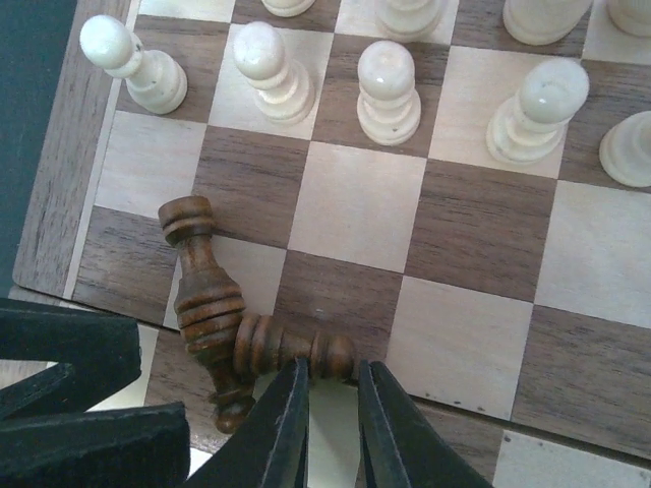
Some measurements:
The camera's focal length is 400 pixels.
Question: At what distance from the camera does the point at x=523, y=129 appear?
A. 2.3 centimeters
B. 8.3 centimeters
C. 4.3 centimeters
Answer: B

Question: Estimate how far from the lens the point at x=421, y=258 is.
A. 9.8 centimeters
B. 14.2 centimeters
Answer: A

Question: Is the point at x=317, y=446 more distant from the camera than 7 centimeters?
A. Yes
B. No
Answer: A

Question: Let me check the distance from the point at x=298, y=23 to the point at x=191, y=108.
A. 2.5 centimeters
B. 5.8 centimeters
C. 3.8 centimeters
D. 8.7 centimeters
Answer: C

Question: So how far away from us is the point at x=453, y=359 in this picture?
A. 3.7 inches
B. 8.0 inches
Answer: A

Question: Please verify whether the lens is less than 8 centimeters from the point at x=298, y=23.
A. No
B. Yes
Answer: A

